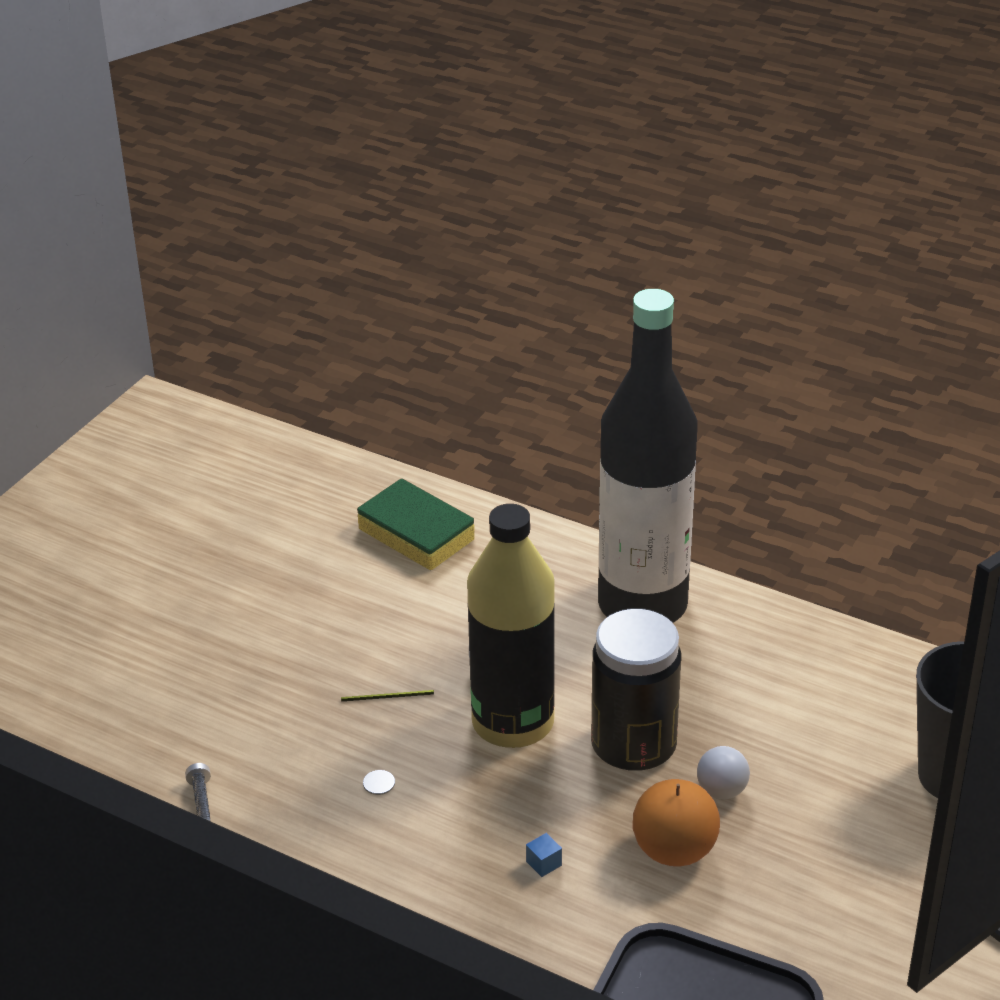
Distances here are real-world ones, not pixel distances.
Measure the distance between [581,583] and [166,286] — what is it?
1893 mm

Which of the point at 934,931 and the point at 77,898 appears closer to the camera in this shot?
the point at 77,898

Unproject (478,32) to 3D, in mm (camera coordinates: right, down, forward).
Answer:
(-44, -950, 4228)

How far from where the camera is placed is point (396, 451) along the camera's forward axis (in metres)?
3.137

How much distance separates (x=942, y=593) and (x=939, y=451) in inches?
12.78

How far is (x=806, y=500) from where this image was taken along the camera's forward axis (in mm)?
3030

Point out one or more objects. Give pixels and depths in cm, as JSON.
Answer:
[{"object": "bolt", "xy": [199, 782], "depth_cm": 158.0}, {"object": "ball", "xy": [723, 772], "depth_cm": 155.1}]

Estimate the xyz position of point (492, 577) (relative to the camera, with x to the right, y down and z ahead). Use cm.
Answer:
(-0.6, 5.7, 153.1)

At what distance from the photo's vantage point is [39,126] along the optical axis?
1771 mm

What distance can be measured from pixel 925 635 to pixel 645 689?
134.4cm

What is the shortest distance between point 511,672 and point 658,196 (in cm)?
225.8

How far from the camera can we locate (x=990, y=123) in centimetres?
389.8

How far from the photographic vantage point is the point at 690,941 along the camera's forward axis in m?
1.463

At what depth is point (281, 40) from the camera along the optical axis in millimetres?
4214

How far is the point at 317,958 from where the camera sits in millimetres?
1022

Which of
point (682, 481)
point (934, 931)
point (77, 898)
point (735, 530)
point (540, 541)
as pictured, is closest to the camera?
point (77, 898)

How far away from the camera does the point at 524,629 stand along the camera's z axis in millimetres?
1546

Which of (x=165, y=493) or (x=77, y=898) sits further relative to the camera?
(x=165, y=493)
